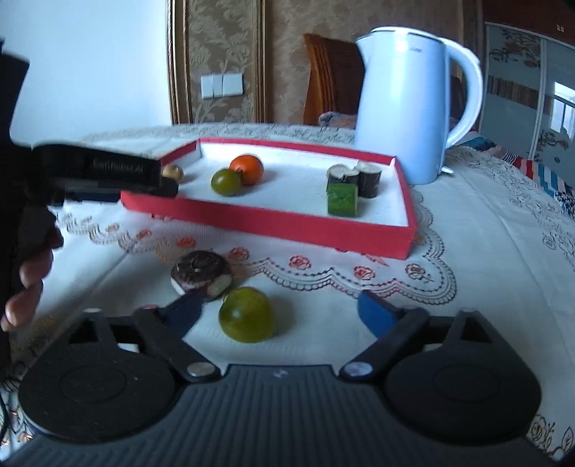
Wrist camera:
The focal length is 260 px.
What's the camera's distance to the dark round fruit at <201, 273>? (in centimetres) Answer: About 17.9 cm
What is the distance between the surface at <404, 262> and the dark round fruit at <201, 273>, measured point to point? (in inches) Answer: About 6.7 in
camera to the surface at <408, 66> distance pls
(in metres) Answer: About 0.295 m
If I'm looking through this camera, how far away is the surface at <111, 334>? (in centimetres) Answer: About 6.5 cm
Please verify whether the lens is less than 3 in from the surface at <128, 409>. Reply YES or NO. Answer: YES
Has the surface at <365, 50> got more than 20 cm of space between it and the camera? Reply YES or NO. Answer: YES
